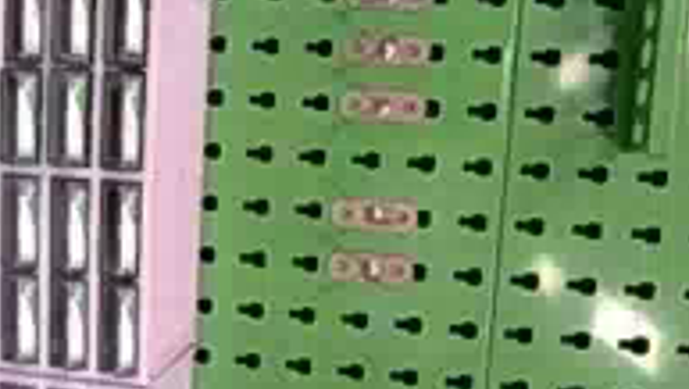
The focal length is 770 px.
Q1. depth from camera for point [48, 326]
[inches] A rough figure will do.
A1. Approximately 23 inches

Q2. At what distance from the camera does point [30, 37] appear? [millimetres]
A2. Approximately 573 millimetres

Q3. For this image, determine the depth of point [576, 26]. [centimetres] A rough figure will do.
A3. Approximately 70 centimetres

